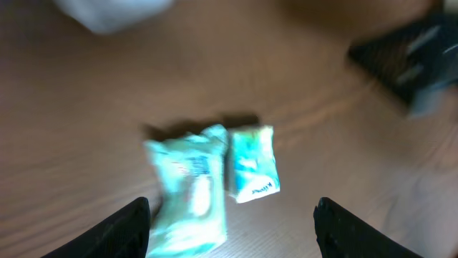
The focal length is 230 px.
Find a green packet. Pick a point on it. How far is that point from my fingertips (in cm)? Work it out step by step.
Where the fingertips would meet: pixel (228, 211), depth: about 9.5 cm
Green packet: pixel (253, 180), depth: about 23.2 cm
Ahead = object depth - fingertip depth = 23.2 - 9.5 = 13.7 cm
Right of the fingertips: about 2.4 cm
Down from the fingertips: about 1.7 cm
Total distance = sqrt(ahead^2 + right^2 + down^2) = sqrt(13.7^2 + 2.4^2 + 1.7^2) = 14.0 cm
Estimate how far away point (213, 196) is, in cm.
21.6
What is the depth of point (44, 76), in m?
0.192
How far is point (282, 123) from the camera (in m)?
0.287
